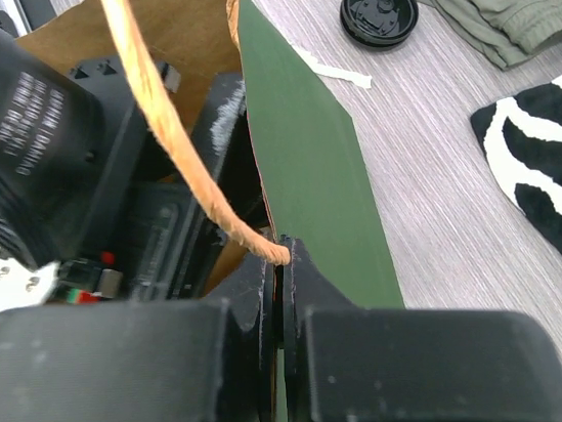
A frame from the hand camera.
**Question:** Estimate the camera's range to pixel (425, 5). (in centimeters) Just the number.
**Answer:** 48.7

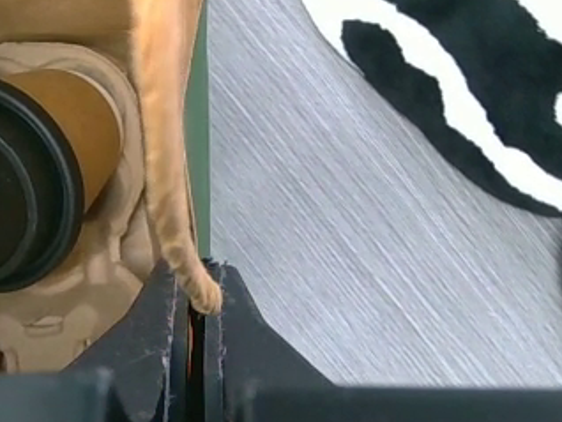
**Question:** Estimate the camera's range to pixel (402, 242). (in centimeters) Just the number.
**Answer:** 42.8

